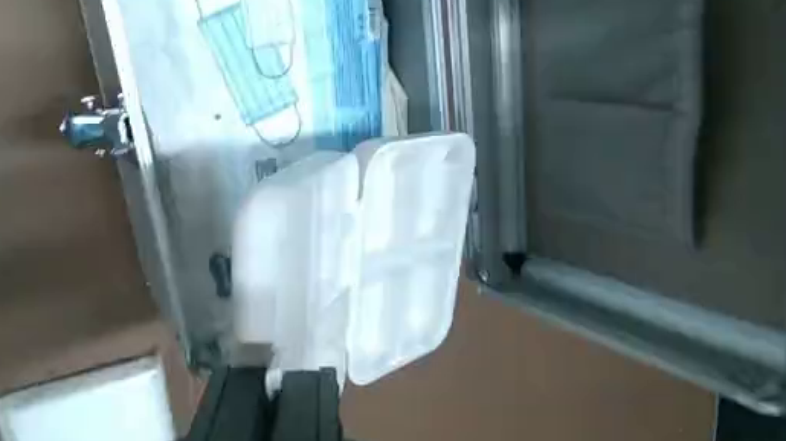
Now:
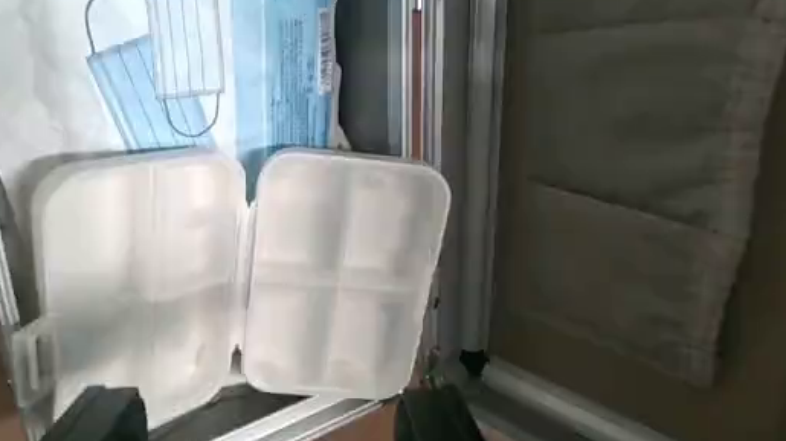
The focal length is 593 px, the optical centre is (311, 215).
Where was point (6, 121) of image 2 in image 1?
[146, 69]
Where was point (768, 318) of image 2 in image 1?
[724, 178]
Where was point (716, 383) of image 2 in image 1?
[695, 241]
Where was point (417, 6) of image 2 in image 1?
out of view
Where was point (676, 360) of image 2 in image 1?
[665, 228]
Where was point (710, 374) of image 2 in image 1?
[690, 235]
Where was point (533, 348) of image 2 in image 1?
[560, 241]
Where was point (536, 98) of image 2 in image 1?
[544, 28]
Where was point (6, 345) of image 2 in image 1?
[153, 219]
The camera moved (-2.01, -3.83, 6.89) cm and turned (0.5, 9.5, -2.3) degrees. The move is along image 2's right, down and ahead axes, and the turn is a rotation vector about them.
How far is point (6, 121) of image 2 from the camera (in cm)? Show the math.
In image 1: (146, 69)
Lens distortion: small
Without the rotation = (146, 69) rotated by (-0.5, -9.5, 2.3) degrees = (41, 57)
Parallax in y = 57 - 121 = -64 px
Pixels from centre = 57 - 215 = -158 px
Depth = (focal length * move down - pixels from centre * move ahead) / parallax = (593 * (-3.83) - (-158) * 6.89) / (-64) = (-2271.19 - (-1088.62)) / (-64) = -1182.57 / (-64) = 18.5 cm
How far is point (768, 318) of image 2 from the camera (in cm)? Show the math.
In image 1: (724, 178)
Lens distortion: small
Without the rotation = (724, 178) rotated by (-0.5, -9.5, 2.3) degrees = (593, 200)
Parallax in x = 593 - 768 = -175 px
Pixels from centre = 593 - 311 = 282 px
Depth = (focal length * move right - pixels from centre * move ahead) / parallax = (593 * (-2.01) - 282 * 6.89) / (-175) = (-1191.93 - 1942.98) / (-175) = -3134.91 / (-175) = 17.9 cm
